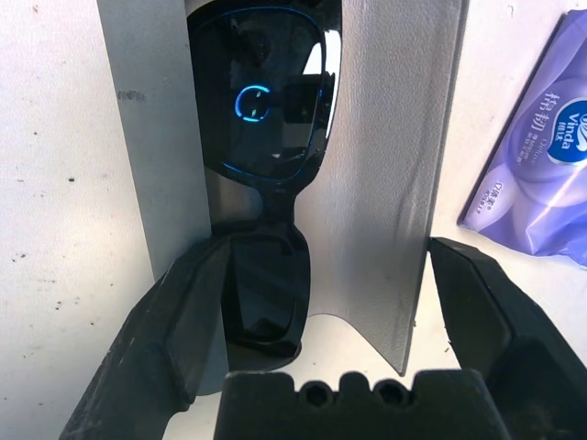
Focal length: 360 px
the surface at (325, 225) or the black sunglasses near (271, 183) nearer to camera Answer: the black sunglasses near (271, 183)
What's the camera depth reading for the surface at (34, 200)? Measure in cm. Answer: 11.4cm
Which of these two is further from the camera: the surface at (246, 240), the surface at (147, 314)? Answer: the surface at (246, 240)
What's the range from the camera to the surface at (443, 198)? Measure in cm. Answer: 19.4cm
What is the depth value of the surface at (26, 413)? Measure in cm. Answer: 14.3cm
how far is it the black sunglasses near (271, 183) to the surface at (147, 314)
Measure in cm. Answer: 5.7cm
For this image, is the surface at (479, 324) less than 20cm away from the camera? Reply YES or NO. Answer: YES
